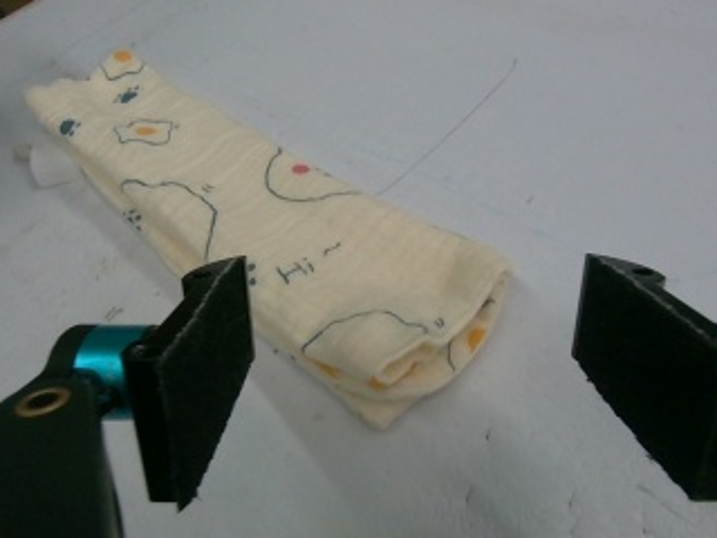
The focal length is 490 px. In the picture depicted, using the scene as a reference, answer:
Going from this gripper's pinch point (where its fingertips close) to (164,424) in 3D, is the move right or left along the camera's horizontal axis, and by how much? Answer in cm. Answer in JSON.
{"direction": "left", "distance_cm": 3.7}

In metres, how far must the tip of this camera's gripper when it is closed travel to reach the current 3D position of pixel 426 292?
0.051

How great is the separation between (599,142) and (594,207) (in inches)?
1.53

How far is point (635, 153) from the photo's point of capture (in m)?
0.204

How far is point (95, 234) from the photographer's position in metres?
0.248

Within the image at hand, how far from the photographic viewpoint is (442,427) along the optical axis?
6.09 inches

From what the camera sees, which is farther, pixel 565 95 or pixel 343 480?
pixel 565 95

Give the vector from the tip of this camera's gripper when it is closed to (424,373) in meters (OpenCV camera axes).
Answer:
(0.011, 0.026, 0.041)

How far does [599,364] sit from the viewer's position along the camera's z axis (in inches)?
3.85

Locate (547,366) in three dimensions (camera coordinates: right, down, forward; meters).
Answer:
(0.062, 0.032, 0.159)

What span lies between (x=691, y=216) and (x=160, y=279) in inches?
8.61

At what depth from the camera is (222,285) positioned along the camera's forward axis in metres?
0.090

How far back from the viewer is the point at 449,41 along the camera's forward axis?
0.283 meters

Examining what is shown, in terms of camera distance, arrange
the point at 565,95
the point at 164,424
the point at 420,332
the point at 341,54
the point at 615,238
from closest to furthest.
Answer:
the point at 164,424 < the point at 420,332 < the point at 615,238 < the point at 565,95 < the point at 341,54

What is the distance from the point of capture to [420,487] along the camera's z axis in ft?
0.479

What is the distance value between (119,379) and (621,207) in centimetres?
18.6

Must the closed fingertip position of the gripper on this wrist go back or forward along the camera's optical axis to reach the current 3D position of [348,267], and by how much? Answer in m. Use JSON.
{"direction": "forward", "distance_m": 0.062}

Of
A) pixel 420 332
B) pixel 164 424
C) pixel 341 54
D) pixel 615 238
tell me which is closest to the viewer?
pixel 164 424

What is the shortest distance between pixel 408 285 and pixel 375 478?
6.2 centimetres

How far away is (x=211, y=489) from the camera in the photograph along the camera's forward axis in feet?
0.521

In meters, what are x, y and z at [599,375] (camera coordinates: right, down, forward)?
(0.049, 0.022, 0.098)

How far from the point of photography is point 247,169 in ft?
0.715

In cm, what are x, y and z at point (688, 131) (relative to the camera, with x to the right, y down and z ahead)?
(14.1, -5.9, 20.5)

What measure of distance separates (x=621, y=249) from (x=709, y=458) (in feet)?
0.401

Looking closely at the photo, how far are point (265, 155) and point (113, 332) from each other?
0.156 m

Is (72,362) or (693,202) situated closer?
(72,362)

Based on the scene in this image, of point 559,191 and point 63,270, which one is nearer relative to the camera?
point 559,191
